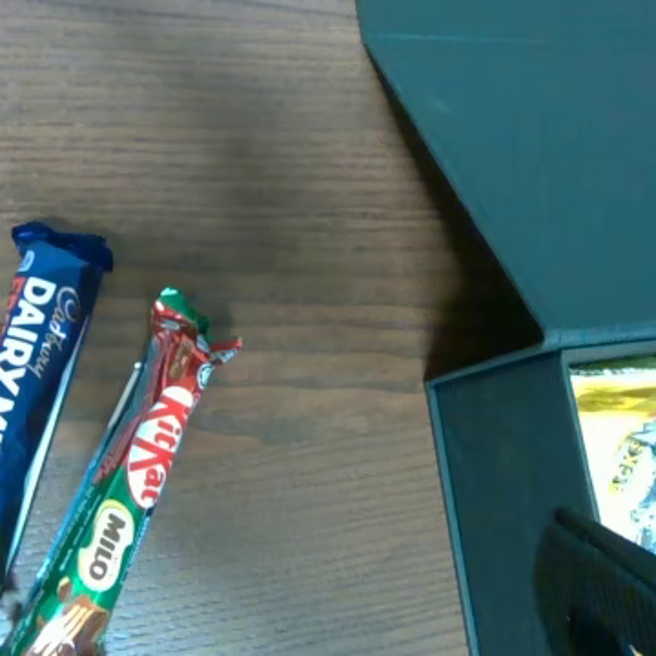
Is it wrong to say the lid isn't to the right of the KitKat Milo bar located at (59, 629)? yes
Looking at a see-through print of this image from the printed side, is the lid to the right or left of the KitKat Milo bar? right
